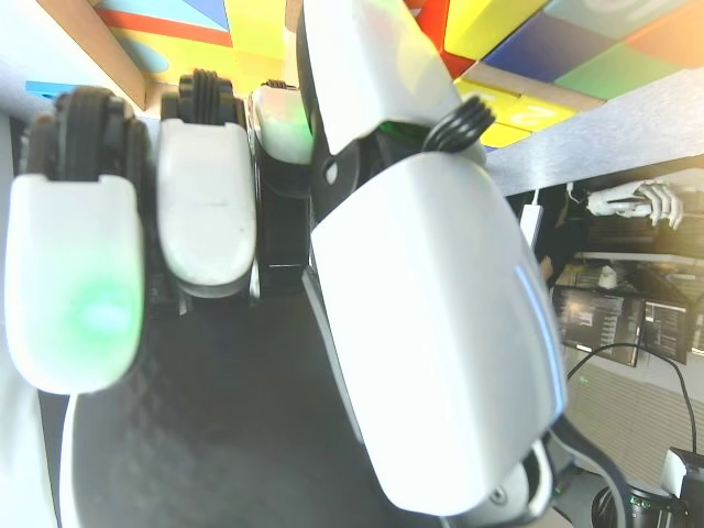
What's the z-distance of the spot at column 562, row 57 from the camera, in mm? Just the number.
111
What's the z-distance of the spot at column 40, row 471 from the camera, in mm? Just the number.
379
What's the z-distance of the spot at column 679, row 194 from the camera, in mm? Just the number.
744
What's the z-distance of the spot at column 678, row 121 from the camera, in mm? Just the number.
210
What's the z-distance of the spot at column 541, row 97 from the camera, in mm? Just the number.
139
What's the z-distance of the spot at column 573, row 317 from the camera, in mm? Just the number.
1768
